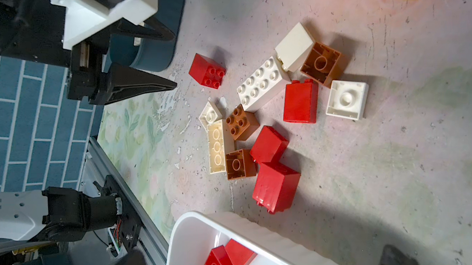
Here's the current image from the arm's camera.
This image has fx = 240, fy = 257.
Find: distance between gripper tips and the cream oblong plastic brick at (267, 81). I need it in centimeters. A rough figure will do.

Approx. 21 cm.

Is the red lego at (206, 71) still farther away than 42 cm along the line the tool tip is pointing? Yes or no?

No.

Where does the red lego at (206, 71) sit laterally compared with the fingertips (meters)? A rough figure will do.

0.07 m left.

